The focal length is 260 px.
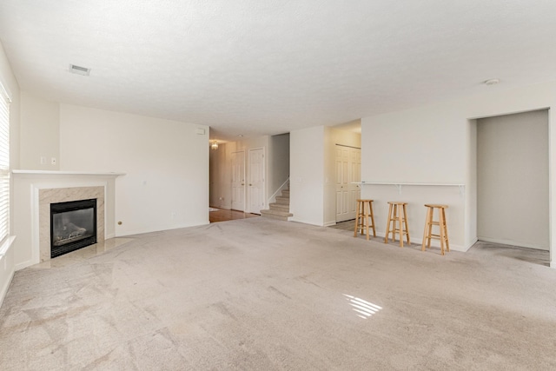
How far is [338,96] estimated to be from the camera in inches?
168

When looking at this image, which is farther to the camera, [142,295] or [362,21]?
[142,295]

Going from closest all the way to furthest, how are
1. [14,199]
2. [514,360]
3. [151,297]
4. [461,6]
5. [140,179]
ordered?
[514,360]
[461,6]
[151,297]
[14,199]
[140,179]

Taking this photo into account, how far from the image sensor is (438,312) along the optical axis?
7.68ft

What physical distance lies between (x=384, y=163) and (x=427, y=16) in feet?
11.3

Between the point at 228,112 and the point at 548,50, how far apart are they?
4630mm

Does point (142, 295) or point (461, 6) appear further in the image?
point (142, 295)

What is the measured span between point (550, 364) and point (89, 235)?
5.98 meters

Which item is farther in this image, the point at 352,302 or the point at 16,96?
the point at 16,96

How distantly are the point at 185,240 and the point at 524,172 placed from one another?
6.27 m

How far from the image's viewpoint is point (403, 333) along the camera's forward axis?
2.02 m

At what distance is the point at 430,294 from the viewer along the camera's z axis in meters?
2.71

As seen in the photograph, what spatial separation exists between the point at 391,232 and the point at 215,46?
427 cm

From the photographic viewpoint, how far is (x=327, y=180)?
6688mm

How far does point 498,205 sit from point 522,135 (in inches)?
50.7

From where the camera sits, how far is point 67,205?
4230 millimetres

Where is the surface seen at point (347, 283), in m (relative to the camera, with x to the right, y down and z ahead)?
(0.79, 1.13, 2.97)

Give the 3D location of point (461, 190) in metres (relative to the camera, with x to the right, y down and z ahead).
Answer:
(3.11, 0.09, 4.37)

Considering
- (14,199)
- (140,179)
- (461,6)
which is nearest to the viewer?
(461,6)

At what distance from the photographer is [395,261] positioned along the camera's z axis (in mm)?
3752

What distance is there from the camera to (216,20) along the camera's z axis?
7.28 ft

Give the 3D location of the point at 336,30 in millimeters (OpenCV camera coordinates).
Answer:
(538, -1419, 2373)

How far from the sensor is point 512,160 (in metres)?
4.64
